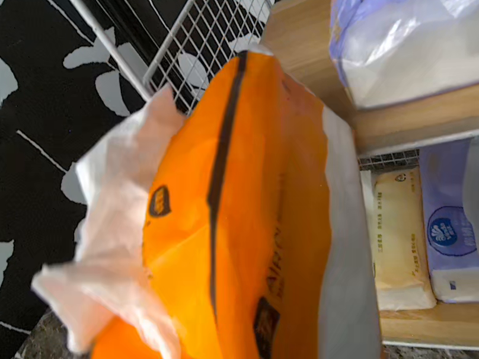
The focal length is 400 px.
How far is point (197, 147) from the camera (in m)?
0.122
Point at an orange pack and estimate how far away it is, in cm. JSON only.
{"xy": [254, 236], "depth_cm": 10.5}
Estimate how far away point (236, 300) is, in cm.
9.5
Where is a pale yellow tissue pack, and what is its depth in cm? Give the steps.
Location: (392, 191)
Opposite edges: (389, 172), (407, 309)
Size in the image = √((407 − 389)² + (309 − 172)²) = 138 px
Actual size ≈ 12.4 cm
Depth = focal length × actual size ÷ size in the image = 400 × 12.4 ÷ 138 = 35.9 cm
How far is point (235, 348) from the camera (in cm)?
9.0
